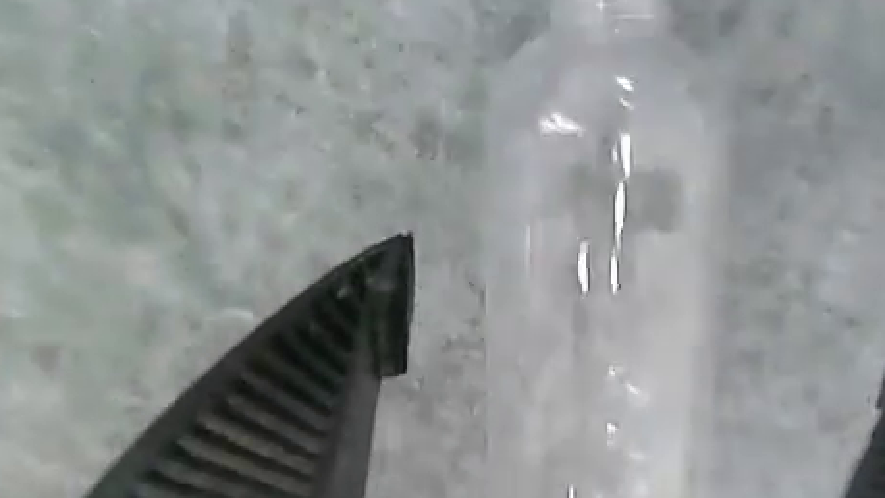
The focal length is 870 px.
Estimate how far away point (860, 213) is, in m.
0.187
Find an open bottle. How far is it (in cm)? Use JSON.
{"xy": [606, 226], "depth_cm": 18.1}
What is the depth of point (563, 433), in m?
0.193
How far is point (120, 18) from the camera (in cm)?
16.0
